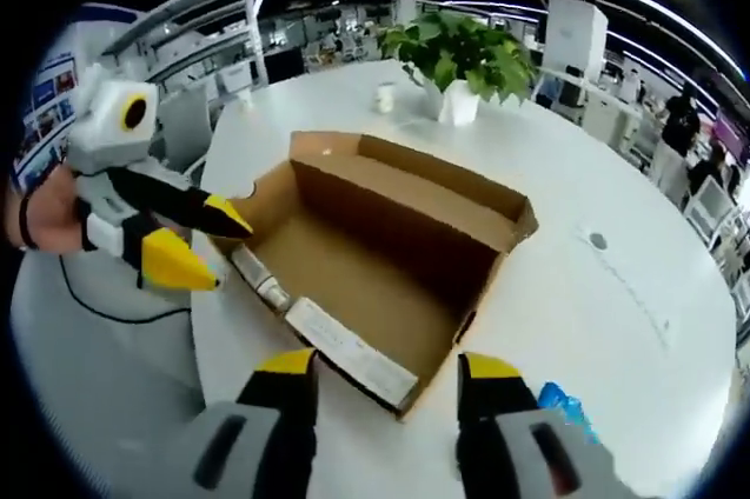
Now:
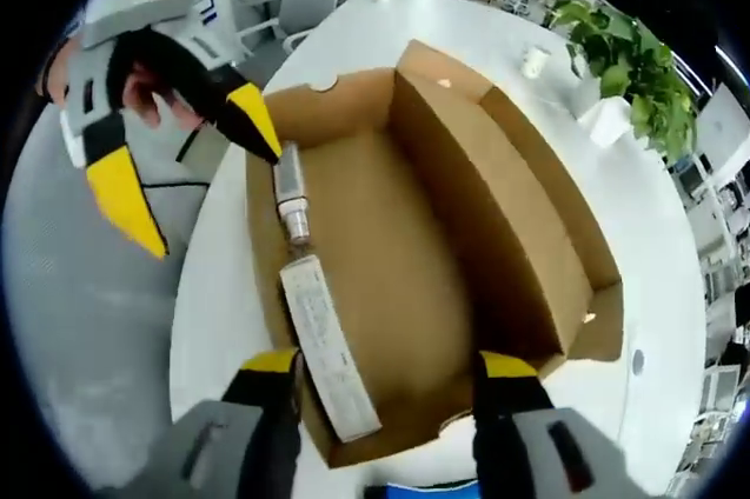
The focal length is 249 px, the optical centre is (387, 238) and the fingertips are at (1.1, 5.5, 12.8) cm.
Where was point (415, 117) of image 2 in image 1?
[321, 185]
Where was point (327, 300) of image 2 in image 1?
[328, 317]
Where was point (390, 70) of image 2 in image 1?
[286, 161]
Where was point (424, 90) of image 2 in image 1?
[317, 163]
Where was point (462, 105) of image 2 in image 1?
[348, 161]
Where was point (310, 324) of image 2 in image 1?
[323, 336]
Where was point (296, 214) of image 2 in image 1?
[272, 290]
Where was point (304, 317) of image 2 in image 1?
[317, 334]
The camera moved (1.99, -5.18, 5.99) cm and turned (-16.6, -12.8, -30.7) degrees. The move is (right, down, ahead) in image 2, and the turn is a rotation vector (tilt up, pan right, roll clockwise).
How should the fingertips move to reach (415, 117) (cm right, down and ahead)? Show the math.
Same point in image 1: (321, 185)
Lens distortion: too large to triangulate
Depth by eye ~ 21.6 cm
Right of the camera ~ 2.6 cm
Down from the camera ~ -11.6 cm
From the fingertips = (right, down, depth) - fingertips = (2.6, -11.6, 21.6) - (1.1, 5.5, 12.8) = (1.5, -17.1, 8.8) cm
Would closing now pinch that exact spot? no
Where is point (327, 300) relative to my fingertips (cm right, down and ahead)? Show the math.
Same point in image 1: (328, 317)
Lens distortion: small
Corrected for the turn = (328, 317) rotated by (16.6, 12.8, 30.7) degrees = (372, 220)
Disparity in y = 220 - 300 = -80 px
Pixels from centre = 220 - 238 = -18 px
Depth = (focal length * move down - pixels from centre * move ahead) / disparity = (249 * (-5.18) - (-18) * 5.99) / (-80) = (-1289.82 - (-107.82)) / (-80) = -1182 / (-80) = 14.8 cm
Right of the camera ~ -3.7 cm
Down from the camera ~ 3.9 cm
From the fingertips = (right, down, depth) - fingertips = (-3.7, 3.9, 14.8) - (1.1, 5.5, 12.8) = (-4.8, -1.6, 2.0) cm
Would closing now pinch that exact spot? no
